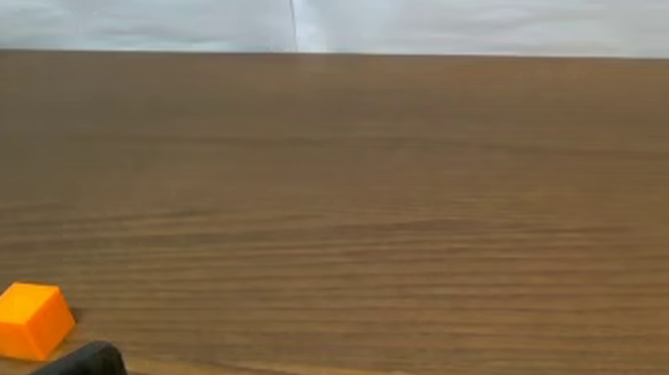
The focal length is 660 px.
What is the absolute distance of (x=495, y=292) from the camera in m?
0.349

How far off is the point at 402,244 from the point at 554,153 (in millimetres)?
144

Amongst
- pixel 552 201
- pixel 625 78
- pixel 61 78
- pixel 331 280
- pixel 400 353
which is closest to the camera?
pixel 400 353

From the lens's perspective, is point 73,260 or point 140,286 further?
point 73,260

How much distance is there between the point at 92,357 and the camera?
0.095 metres

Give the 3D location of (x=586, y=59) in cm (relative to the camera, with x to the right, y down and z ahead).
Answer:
(23.1, -11.7, 57.5)

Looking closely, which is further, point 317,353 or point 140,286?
point 140,286

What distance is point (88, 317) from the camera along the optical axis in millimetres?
379

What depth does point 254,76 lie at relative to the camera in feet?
2.042

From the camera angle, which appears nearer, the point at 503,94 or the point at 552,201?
the point at 552,201

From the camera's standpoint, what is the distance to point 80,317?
0.380 metres

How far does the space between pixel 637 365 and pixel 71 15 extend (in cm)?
63.1

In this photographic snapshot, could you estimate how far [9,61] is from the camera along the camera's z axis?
0.712 meters

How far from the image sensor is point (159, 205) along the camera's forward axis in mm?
462

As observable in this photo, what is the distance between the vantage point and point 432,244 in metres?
0.391

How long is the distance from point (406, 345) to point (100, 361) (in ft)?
0.809

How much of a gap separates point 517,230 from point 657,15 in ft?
0.964

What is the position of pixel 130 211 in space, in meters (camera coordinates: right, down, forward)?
(-0.130, 0.016, 0.462)

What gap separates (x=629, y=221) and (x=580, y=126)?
0.121m

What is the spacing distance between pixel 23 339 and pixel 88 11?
44.0 centimetres

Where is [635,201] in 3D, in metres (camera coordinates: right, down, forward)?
(0.192, 0.009, 0.397)

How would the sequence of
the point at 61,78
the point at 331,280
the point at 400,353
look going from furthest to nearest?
the point at 61,78
the point at 331,280
the point at 400,353

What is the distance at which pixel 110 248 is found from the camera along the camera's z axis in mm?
430
